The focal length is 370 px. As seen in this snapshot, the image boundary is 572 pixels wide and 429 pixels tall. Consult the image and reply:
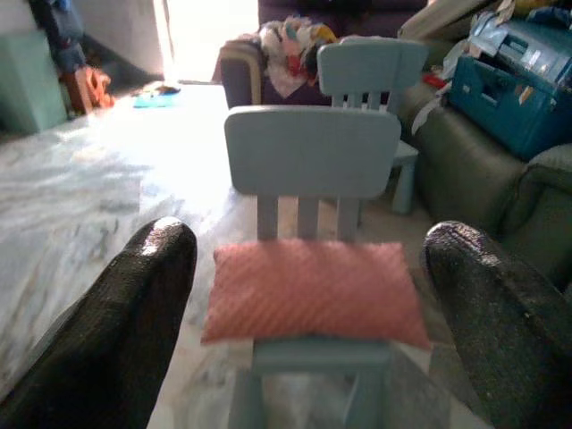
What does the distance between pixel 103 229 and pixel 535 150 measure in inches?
58.89

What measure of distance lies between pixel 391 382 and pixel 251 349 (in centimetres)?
47.7

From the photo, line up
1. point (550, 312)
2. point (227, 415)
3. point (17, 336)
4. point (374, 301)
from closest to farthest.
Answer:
point (550, 312)
point (374, 301)
point (227, 415)
point (17, 336)

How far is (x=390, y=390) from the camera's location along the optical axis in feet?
3.065

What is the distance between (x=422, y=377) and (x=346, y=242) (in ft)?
1.457

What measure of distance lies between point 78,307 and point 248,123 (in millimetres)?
715

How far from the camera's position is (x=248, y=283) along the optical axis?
2.388ft

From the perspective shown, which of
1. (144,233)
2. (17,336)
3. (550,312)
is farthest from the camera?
(17,336)

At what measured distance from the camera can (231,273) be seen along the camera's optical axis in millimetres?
757

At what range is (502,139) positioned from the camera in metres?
1.075

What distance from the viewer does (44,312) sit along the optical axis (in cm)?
111.5

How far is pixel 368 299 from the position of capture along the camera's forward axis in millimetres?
699

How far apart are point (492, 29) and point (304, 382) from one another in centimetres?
124.9

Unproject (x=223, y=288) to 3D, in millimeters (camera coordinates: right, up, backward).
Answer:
(-131, -148, -734)

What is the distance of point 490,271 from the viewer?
0.076m

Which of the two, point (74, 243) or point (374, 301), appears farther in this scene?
point (74, 243)

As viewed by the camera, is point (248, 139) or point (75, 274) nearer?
point (248, 139)

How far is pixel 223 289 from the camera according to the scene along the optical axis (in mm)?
732

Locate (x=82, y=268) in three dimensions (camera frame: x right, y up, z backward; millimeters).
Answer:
(-723, -189, -1273)

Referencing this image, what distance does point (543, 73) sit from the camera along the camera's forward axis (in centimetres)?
92.3

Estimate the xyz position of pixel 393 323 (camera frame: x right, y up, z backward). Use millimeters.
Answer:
(197, -204, -685)

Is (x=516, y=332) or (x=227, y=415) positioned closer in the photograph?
(x=516, y=332)

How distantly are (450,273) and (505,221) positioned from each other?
41.67 inches
